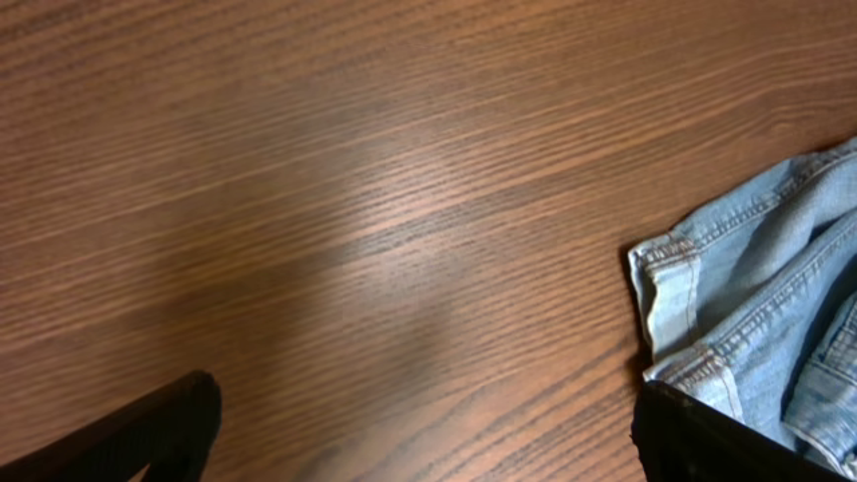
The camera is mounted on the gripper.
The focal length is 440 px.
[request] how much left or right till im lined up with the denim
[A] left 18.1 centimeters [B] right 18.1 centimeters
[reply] [B] right 18.1 centimeters
